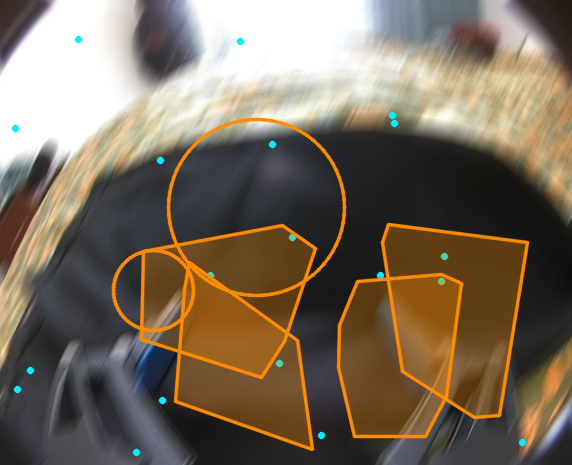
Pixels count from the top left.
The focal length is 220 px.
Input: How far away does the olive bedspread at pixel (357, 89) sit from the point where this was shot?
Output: 22.2 centimetres.
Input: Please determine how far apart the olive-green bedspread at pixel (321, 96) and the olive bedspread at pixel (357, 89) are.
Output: 5.4 centimetres.
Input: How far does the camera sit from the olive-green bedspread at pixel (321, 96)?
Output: 21.8 centimetres.
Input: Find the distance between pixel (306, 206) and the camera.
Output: 12.4 centimetres.
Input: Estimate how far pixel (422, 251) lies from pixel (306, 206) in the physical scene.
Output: 7.0 centimetres.
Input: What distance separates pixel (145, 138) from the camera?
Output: 25.1 centimetres.
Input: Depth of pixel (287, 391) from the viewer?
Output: 6.8 centimetres.
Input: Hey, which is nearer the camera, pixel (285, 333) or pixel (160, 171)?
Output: Pixel (285, 333).
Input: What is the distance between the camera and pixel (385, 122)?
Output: 17.4 centimetres.
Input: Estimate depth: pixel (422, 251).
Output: 10.1 centimetres.
